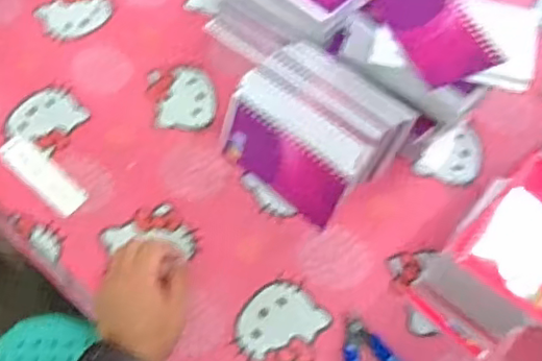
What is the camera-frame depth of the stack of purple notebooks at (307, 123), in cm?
61.4
